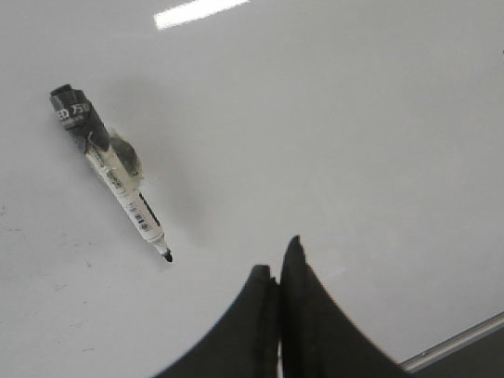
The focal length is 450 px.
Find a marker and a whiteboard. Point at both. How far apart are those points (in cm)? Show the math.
Marker: at (110, 155), depth ≈ 29.0 cm
Whiteboard: at (364, 123), depth ≈ 36.1 cm
Offset in the image plane ≈ 17.6 cm
Depth offset = 36.1 - 29.0 = 7.1 cm
Straight-line distance = √(offset in the image plane² + depth offset²) = √(17.6² + 7.1²) = 19.0 cm
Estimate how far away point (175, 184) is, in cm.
33.2
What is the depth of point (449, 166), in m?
0.396
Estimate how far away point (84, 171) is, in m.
0.311
